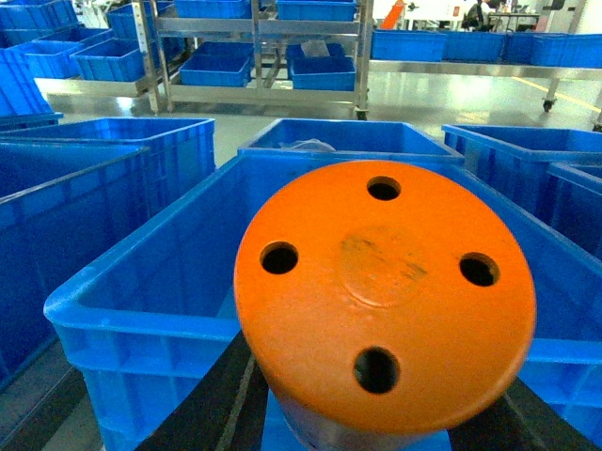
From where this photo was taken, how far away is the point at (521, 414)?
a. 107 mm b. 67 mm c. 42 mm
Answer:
b
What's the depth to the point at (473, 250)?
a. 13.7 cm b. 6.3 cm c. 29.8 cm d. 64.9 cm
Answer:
b
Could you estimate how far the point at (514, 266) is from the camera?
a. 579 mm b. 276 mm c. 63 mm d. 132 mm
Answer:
c
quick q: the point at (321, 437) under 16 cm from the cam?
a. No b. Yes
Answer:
b
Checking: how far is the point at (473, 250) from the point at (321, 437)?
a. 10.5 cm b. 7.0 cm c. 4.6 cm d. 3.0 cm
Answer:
c
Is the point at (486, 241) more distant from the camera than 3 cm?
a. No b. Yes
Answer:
b
